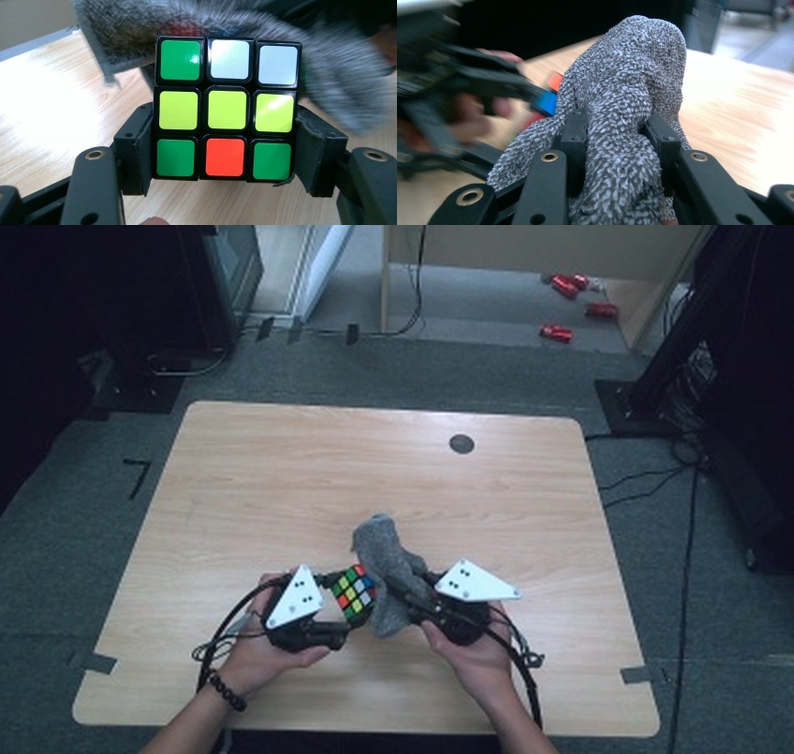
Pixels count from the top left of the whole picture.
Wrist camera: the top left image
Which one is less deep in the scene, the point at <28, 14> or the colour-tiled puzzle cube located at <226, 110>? The colour-tiled puzzle cube located at <226, 110>.
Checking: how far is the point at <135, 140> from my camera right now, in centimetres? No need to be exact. Approximately 7 centimetres.
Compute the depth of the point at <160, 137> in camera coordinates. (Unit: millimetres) Approximately 85 millimetres.
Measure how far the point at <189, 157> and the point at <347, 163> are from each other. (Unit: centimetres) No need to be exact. Approximately 6 centimetres.
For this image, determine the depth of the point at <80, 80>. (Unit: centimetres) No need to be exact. Approximately 30 centimetres.
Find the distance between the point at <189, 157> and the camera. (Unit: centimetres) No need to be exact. Approximately 8 centimetres.
